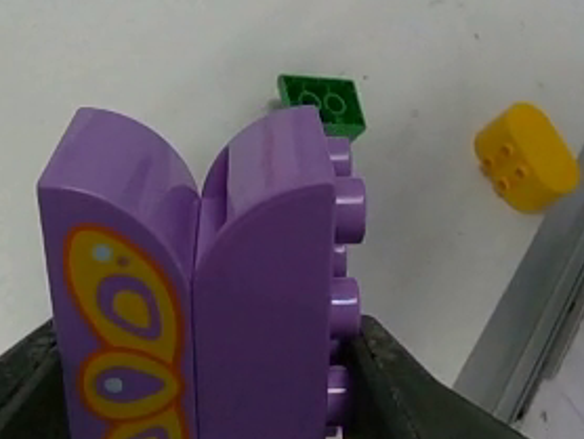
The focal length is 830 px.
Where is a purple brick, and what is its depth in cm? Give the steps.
Location: (118, 194)
Opposite edges: (57, 331), (191, 314)
Apparent span = sqrt((191 - 57)**2 + (331 - 314)**2) = 135 px
True span ~ 1.8 cm
Distance from the camera = focal length * true span / apparent span = 830 * 1.8 / 135 = 11.1 cm
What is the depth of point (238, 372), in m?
0.116
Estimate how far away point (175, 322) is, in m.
0.110
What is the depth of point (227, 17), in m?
0.478
